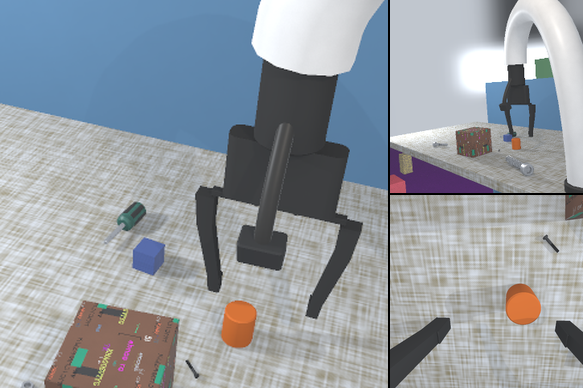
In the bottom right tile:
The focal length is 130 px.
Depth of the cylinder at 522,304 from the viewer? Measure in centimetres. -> 11
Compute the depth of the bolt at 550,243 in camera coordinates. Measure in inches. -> 5
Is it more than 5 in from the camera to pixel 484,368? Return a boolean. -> True
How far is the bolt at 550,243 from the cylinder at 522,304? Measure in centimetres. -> 7
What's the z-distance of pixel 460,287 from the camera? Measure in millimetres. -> 154
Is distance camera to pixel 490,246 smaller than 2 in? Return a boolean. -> False
